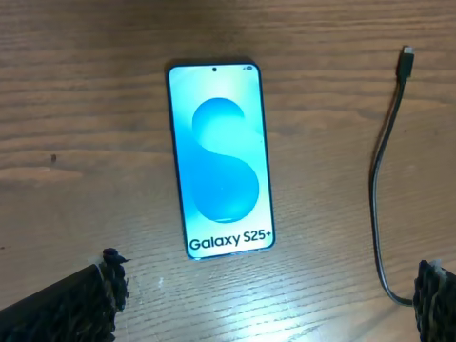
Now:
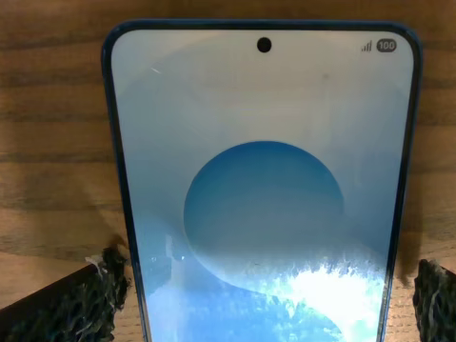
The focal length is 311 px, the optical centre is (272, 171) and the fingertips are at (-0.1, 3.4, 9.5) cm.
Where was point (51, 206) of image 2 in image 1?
[143, 129]
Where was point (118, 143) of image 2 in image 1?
[170, 103]
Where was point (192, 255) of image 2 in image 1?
[196, 140]
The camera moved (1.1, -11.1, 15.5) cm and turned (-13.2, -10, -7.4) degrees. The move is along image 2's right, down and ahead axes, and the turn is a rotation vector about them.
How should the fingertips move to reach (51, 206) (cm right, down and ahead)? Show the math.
In image 1: (143, 129)
Lens distortion: small
Corrected for the turn = (143, 129) rotated by (13.2, 10, 7.4) degrees = (208, 43)
Parallax in y = 43 - 206 = -163 px
Pixels from centre = 43 - 171 = -128 px
Depth = (focal length * move down - pixels from centre * move ahead) / parallax = (311 * (-11.1) - (-128) * 15.5) / (-163) = (-3452.1 - (-1984)) / (-163) = -1468.1 / (-163) = 9.0 cm
Right of the camera = (x - centre x) * depth / focal length = (51 - 272) * 9.0 / 311 = -6.4 cm
Down from the camera = (y - centre y) * depth / focal length = (206 - 171) * 9.0 / 311 = 1.0 cm
Offset = (right, down, depth) - fingertips = (-6.4, 1.0, 9.0) - (-0.1, 3.4, 9.5) = (-6.3, -2.4, -0.5) cm
Is that point where the fingertips would close? no
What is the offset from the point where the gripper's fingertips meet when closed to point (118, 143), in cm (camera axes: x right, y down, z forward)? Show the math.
In image 1: (170, 103)
Lens distortion: small
Corrected for the turn = (170, 103) rotated by (13.2, 10, 7.4) degrees = (236, 17)
Parallax in y = 17 - 143 = -126 px
Pixels from centre = 17 - 171 = -154 px
Depth = (focal length * move down - pixels from centre * move ahead) / parallax = (311 * (-11.1) - (-154) * 15.5) / (-126) = (-3452.1 - (-2387)) / (-126) = -1065.1 / (-126) = 8.5 cm
Right of the camera = (x - centre x) * depth / focal length = (118 - 272) * 8.5 / 311 = -4.2 cm
Down from the camera = (y - centre y) * depth / focal length = (143 - 171) * 8.5 / 311 = -0.8 cm
Offset = (right, down, depth) - fingertips = (-4.2, -0.8, 8.5) - (-0.1, 3.4, 9.5) = (-4.1, -4.2, -1.0) cm
Is that point where the fingertips would close? no
